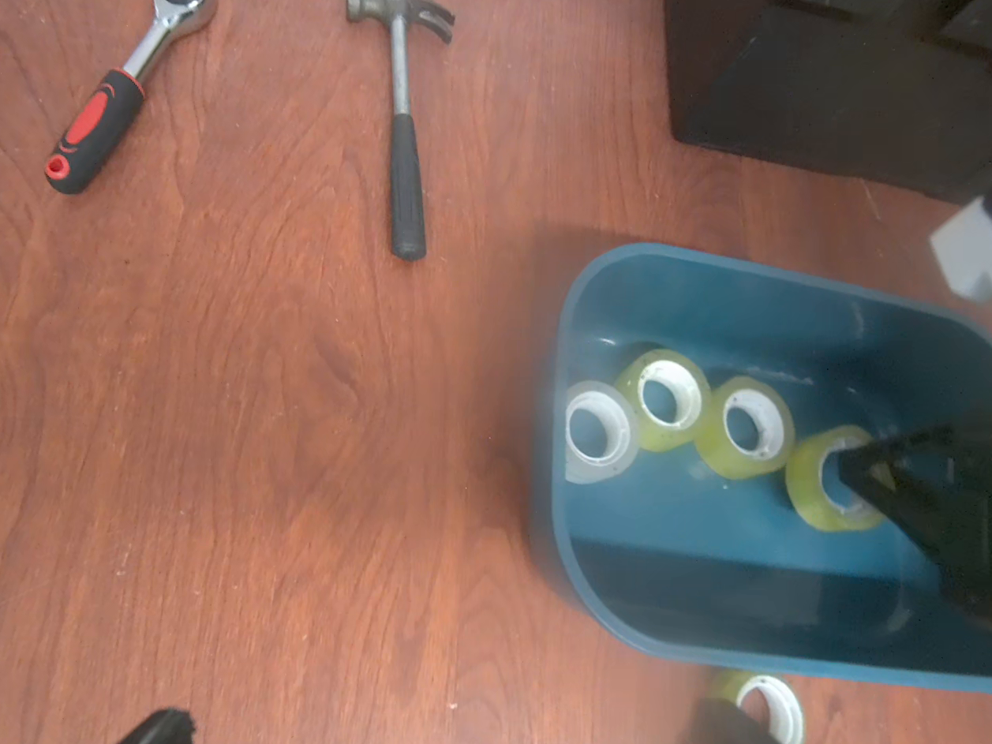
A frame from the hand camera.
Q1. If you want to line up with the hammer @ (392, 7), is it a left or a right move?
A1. Pretty sure it's left.

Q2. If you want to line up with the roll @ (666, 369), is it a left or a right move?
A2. Pretty sure it's right.

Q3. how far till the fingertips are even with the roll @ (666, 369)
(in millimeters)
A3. It's 199 millimeters.

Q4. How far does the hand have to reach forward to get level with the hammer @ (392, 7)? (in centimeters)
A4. Around 33 centimeters to go.

